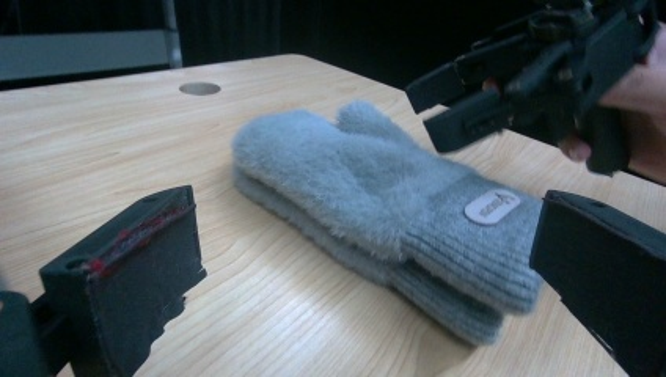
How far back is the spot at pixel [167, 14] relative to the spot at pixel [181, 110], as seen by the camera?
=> 115 cm
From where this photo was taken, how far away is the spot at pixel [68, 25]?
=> 146 cm
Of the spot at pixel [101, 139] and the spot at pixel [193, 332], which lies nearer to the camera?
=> the spot at pixel [193, 332]
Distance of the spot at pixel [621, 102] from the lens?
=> 19 cm
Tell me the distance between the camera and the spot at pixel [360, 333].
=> 17 cm
